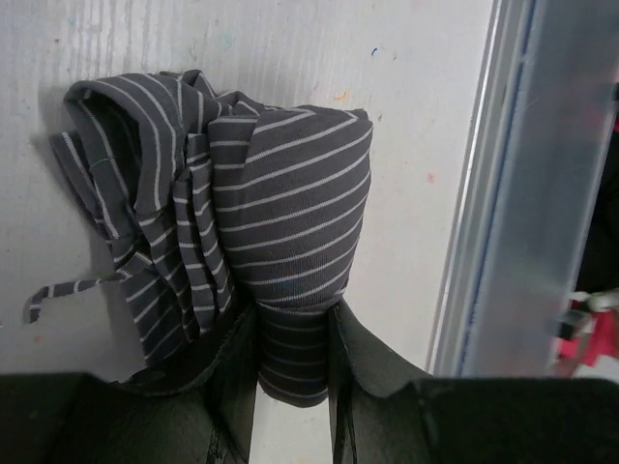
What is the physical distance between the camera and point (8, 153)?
0.09 m

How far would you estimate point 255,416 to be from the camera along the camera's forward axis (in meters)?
0.17

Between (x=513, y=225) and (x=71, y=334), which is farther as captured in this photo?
(x=513, y=225)

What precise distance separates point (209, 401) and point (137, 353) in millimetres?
74

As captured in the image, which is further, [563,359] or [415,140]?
[563,359]

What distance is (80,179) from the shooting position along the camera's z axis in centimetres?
9.8

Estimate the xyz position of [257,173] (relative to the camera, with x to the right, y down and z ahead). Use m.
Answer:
(-0.016, -0.017, 0.104)

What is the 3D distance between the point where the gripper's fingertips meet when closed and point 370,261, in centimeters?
7.8

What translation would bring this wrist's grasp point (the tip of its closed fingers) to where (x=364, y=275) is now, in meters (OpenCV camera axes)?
(0.035, -0.001, 0.065)

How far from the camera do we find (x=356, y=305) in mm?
213

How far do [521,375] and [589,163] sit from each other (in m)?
0.36

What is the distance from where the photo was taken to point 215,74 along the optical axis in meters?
0.12

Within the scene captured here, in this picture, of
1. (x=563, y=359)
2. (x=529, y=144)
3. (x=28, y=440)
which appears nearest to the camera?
(x=28, y=440)

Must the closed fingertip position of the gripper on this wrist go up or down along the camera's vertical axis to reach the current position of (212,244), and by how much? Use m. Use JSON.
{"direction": "up", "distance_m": 0.022}

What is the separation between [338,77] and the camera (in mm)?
167

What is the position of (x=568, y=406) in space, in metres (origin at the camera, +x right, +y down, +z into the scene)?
(0.022, 0.015, 0.032)

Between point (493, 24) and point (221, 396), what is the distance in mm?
310

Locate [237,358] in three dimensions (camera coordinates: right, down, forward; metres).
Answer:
(-0.019, 0.029, 0.089)

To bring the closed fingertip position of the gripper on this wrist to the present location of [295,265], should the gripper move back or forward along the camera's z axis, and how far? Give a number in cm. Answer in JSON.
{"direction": "back", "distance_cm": 3.6}

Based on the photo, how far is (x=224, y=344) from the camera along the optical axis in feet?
0.30

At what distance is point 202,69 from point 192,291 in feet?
0.23

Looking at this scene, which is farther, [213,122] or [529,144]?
[529,144]

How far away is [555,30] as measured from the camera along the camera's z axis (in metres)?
0.36

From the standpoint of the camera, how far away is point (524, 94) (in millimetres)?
330

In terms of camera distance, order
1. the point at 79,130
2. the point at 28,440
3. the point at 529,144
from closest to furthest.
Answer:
1. the point at 28,440
2. the point at 79,130
3. the point at 529,144

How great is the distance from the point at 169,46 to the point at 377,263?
0.503 feet

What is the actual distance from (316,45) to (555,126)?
0.38 m
